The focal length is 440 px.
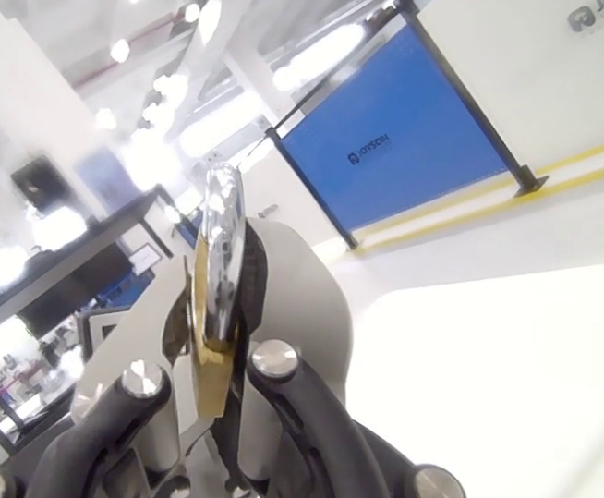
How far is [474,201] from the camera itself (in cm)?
283.6

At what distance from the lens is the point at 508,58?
2209 mm

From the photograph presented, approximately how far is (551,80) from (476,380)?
2128 mm

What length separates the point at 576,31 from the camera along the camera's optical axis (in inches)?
77.73

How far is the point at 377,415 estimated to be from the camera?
50.3 centimetres

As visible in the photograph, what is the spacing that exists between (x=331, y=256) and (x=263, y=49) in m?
3.839

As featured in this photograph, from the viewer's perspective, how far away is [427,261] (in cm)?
258.5

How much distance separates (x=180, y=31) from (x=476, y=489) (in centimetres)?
626.7

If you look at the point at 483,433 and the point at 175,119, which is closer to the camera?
the point at 483,433

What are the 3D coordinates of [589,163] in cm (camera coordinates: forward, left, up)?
(223.2, -129.7, 38.9)

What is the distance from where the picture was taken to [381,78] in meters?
2.708

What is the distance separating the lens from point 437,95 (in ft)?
8.384

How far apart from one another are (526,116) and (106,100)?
193.07 inches

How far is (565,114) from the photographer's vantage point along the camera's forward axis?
7.282 ft

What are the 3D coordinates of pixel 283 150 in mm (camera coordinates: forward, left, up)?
(3647, 160, 797)

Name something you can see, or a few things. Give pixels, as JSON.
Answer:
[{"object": "brass lock", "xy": [208, 374]}]

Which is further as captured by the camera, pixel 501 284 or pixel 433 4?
pixel 433 4

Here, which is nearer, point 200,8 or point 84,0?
point 84,0
